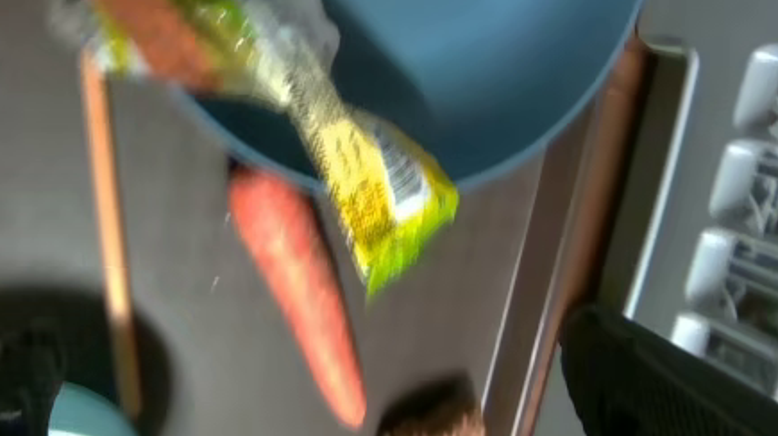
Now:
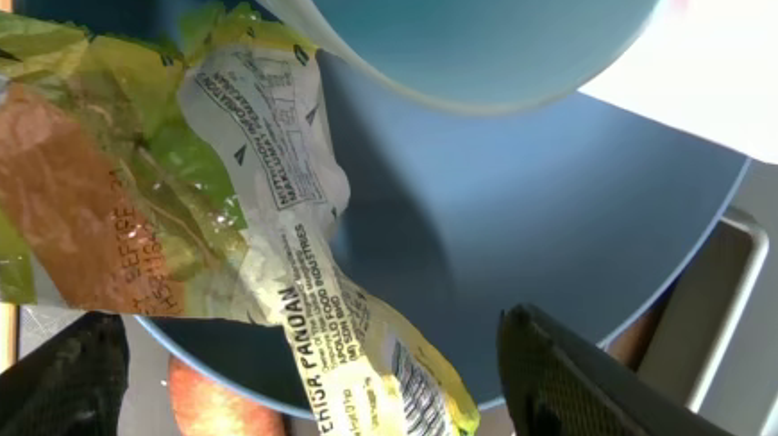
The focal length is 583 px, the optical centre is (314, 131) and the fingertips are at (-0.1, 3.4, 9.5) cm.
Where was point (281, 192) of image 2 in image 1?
[279, 16]
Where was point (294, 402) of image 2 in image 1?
[309, 171]
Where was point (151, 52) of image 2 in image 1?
out of view
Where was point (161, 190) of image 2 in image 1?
[199, 18]
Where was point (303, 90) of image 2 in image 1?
out of view
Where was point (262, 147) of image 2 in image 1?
out of view
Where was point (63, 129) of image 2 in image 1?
out of view
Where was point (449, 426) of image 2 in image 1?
[426, 187]
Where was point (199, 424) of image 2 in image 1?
[257, 225]
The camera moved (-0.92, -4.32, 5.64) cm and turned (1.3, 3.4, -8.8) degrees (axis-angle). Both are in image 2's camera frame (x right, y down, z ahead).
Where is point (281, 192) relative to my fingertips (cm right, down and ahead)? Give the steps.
Match in image 1: (279, 16)
Lens distortion: small
Without the rotation = (279, 16) rotated by (-1.3, -3.4, 8.8) degrees = (262, 23)
Parallax in y = 23 - 192 = -169 px
Pixels from centre = 23 - 131 = -108 px
Depth = (focal length * move down - pixels from centre * move ahead) / parallax = (583 * (-4.32) - (-108) * 5.64) / (-169) = (-2518.56 - (-609.12)) / (-169) = -1909.44 / (-169) = 11.3 cm
Right of the camera = (x - centre x) * depth / focal length = (281 - 314) * 11.3 / 583 = -0.6 cm
Down from the camera = (y - centre y) * depth / focal length = (192 - 131) * 11.3 / 583 = 1.2 cm
From the fingertips = (right, down, depth) - fingertips = (-0.6, 1.2, 11.3) - (-0.1, 3.4, 9.5) = (-0.5, -2.2, 1.8) cm
Between the fingers? no
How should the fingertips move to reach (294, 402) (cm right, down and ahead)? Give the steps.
Match in image 1: (309, 171)
Lens distortion: small
Without the rotation = (309, 171) rotated by (-1.3, -3.4, 8.8) degrees = (267, 180)
Parallax in y = 180 - 402 = -222 px
Pixels from centre = 180 - 131 = 49 px
Depth = (focal length * move down - pixels from centre * move ahead) / parallax = (583 * (-4.32) - 49 * 5.64) / (-222) = (-2518.56 - 276.36) / (-222) = -2794.92 / (-222) = 12.6 cm
Right of the camera = (x - centre x) * depth / focal length = (294 - 314) * 12.6 / 583 = -0.4 cm
Down from the camera = (y - centre y) * depth / focal length = (402 - 131) * 12.6 / 583 = 5.9 cm
From the fingertips = (right, down, depth) - fingertips = (-0.4, 5.9, 12.6) - (-0.1, 3.4, 9.5) = (-0.3, 2.5, 3.1) cm
Between the fingers? no
